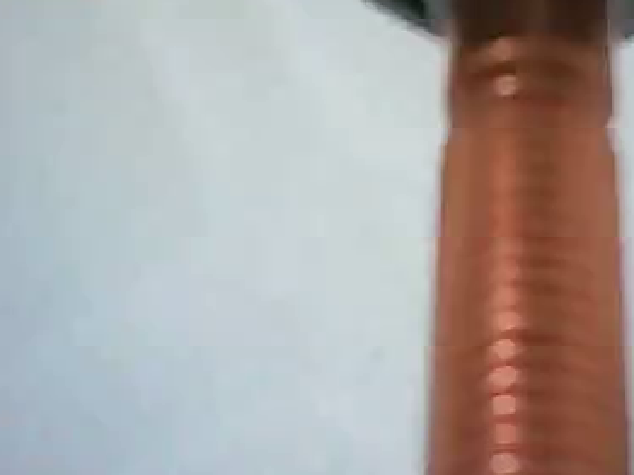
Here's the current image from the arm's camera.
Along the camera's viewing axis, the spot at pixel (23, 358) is 10.8 in out.
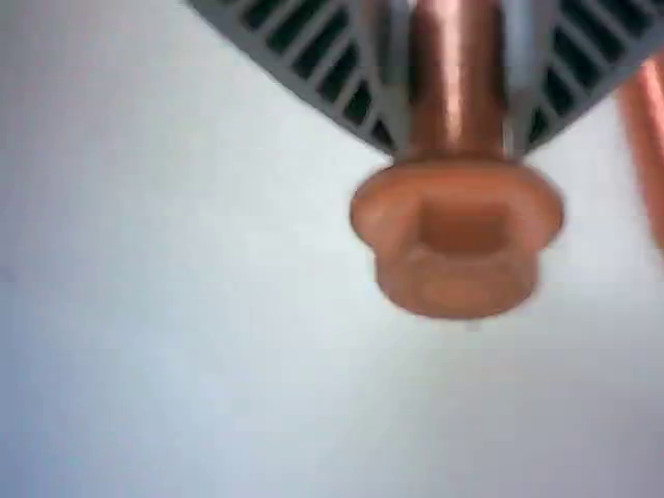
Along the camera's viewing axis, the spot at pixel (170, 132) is 6.4 in out.
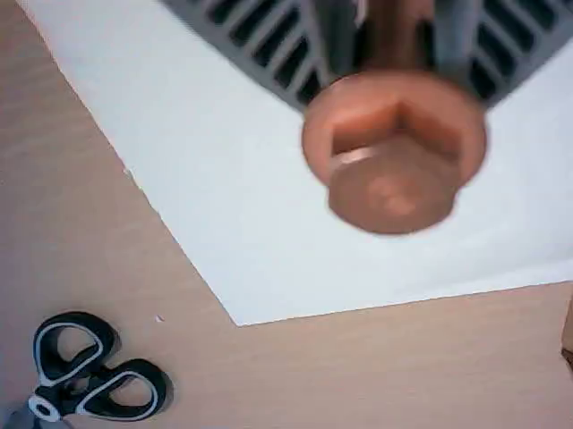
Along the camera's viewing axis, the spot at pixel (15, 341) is 9.4 in out.
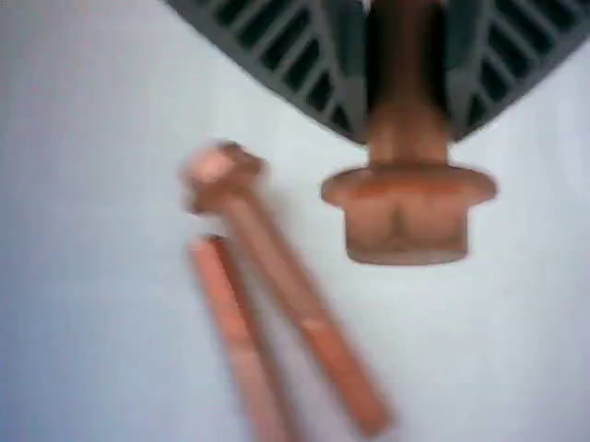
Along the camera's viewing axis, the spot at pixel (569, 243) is 9.9 in out.
